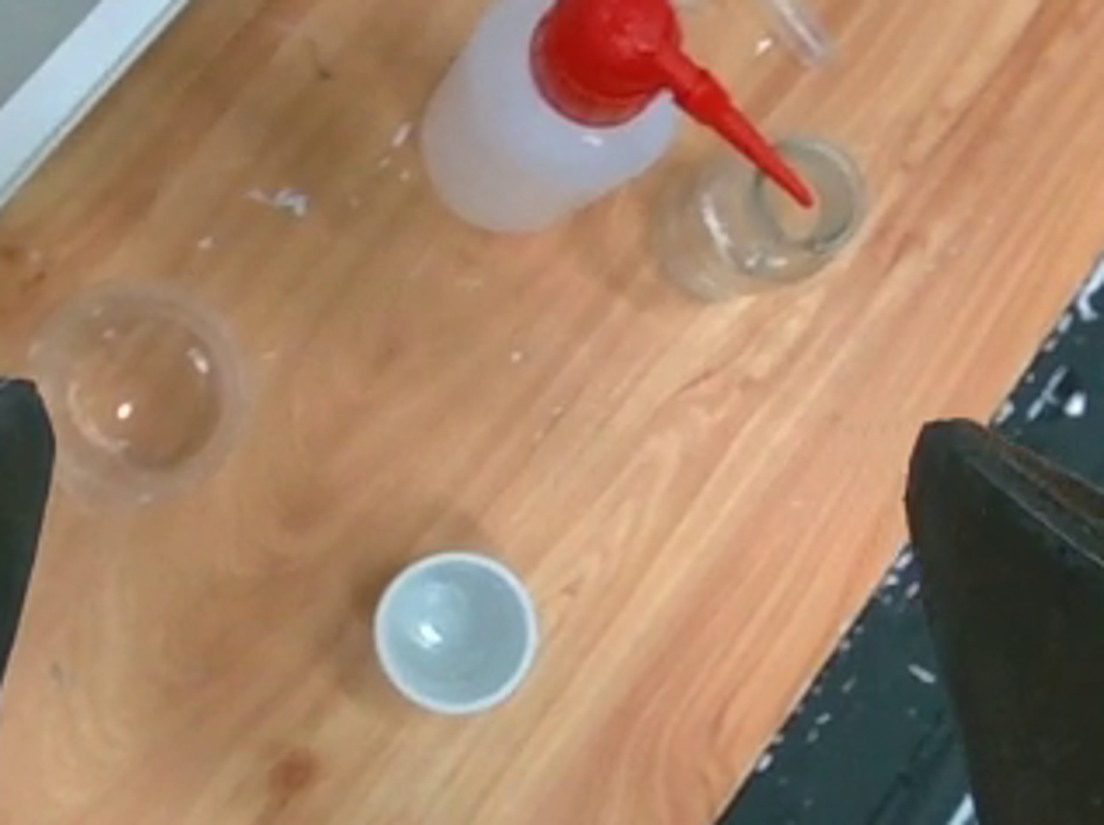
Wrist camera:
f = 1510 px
Is the tiny white cup narrow enough to be grasped by fingers that can open only to 86 millimetres? Return a boolean. true
What is the camera-frame offset (left/right, up/down, forward/back) of the tiny white cup at [454, 607] relative to the bottle at [545, 127]? left by 23 millimetres, then down by 134 millimetres, then forward by 62 millimetres
For moving the red nozzle to the tiny white cup, state the direction in the image: up or down. down
